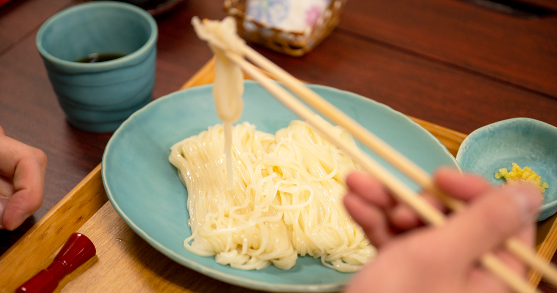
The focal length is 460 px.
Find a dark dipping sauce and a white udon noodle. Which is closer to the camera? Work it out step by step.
Dark dipping sauce: at (100, 58), depth: about 37.5 cm
White udon noodle: at (270, 197), depth: about 29.1 cm
Comparison: 29.1 < 37.5
Closer to the camera: white udon noodle
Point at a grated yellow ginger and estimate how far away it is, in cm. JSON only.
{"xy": [521, 176], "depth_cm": 31.3}
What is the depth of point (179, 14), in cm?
48.6
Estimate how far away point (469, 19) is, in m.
0.504
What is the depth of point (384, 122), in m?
0.340
